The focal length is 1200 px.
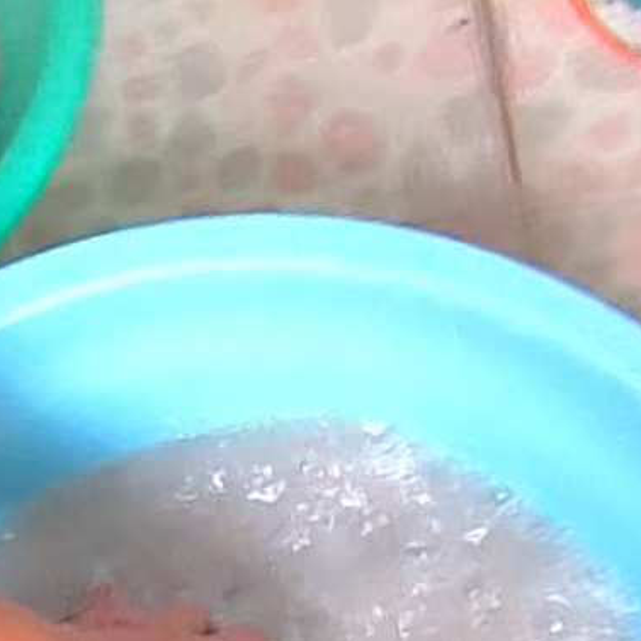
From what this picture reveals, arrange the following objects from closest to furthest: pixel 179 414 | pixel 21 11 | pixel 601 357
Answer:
pixel 601 357 < pixel 179 414 < pixel 21 11

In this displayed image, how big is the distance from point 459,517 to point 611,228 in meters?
0.20

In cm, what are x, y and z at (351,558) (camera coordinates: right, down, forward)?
(1.4, 11.0, 54.8)

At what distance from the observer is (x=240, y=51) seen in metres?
0.69

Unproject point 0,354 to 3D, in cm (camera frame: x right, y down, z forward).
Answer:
(-12.7, 1.4, 47.4)

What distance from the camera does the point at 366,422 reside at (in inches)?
21.43

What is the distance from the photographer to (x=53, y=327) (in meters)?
0.47

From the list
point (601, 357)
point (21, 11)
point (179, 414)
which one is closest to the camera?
point (601, 357)

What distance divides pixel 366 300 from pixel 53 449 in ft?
0.50

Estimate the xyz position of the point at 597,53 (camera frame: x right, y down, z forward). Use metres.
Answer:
(0.159, -0.153, 0.709)

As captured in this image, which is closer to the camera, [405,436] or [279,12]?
[405,436]

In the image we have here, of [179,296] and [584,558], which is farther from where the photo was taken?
[584,558]

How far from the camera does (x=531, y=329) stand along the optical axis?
1.584 ft

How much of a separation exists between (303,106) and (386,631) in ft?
0.99

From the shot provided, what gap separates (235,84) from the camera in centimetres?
68.6

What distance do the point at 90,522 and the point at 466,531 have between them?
0.562ft

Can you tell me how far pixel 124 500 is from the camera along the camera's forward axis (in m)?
0.54

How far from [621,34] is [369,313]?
0.32 meters

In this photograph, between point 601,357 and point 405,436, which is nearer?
point 601,357

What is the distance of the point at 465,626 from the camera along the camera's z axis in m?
0.53

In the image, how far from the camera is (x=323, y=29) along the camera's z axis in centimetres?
70.0

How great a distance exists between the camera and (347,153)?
2.210 feet

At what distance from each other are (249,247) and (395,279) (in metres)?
0.06
